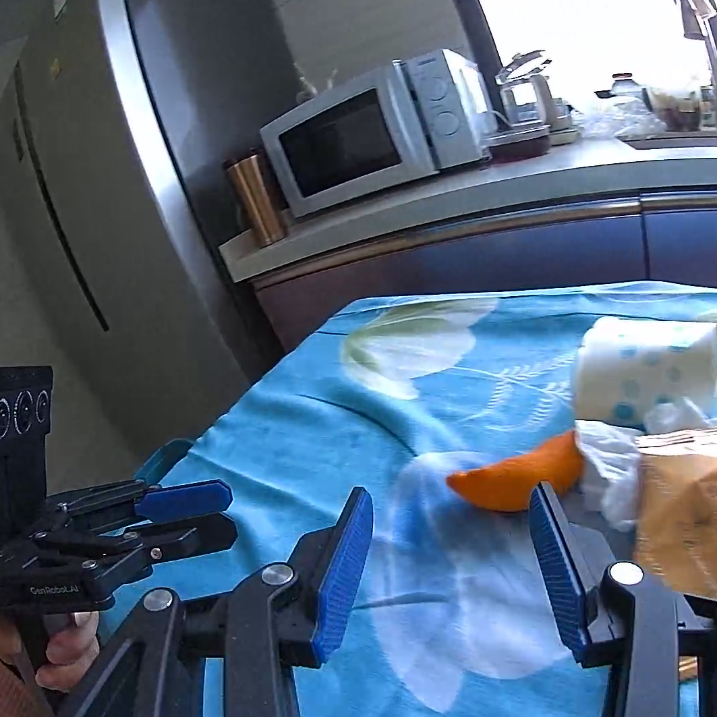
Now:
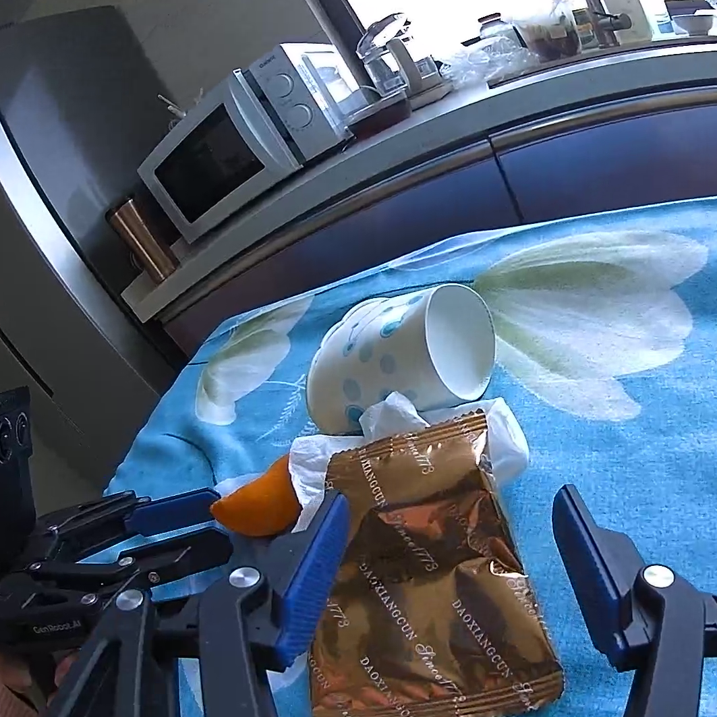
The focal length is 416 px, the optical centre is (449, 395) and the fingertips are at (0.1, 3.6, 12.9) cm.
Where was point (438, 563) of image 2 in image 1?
out of view
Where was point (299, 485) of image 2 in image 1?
[599, 462]
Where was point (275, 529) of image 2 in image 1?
[529, 504]
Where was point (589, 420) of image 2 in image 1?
out of view
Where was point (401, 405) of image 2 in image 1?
[693, 407]
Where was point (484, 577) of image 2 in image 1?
out of view
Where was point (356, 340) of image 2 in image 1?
[635, 348]
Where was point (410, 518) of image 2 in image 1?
out of view
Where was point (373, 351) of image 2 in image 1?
[660, 361]
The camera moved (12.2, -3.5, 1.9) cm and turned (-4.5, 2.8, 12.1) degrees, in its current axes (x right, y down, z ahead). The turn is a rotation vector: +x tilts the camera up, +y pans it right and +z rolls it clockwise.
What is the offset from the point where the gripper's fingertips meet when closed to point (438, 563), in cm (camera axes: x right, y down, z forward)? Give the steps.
Same point in image 1: out of view, so can't triangulate
Estimated depth ≈ 12.6 cm
Right of the camera ≈ -0.3 cm
Down from the camera ≈ 5.4 cm
From the fingertips = (right, down, depth) − fingertips = (-0.3, 5.4, 12.6) − (0.1, 3.6, 12.9) = (-0.4, 1.8, -0.3) cm
Between the fingers? maybe
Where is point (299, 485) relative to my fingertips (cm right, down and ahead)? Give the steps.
Same point in image 1: (599, 462)
Lens distortion: small
Corrected for the turn = (599, 462) rotated by (4.5, -2.8, -12.1) degrees = (583, 398)
Parallax in x = 583 − 299 = 284 px
Pixels from centre = 583 − 449 = 134 px
Depth = (focal length × move right − pixels from centre × move ahead) / parallax = (416 × 12.2 − 134 × 1.9) / 284 = (5075.2 − 254.6) / 284 = 4820.6 / 284 = 17.0 cm
Right of the camera ≈ -6.5 cm
Down from the camera ≈ 3.9 cm
From the fingertips = (right, down, depth) − fingertips = (-6.5, 3.9, 17.0) − (0.1, 3.6, 12.9) = (-6.6, 0.3, 4.1) cm
Between the fingers? no
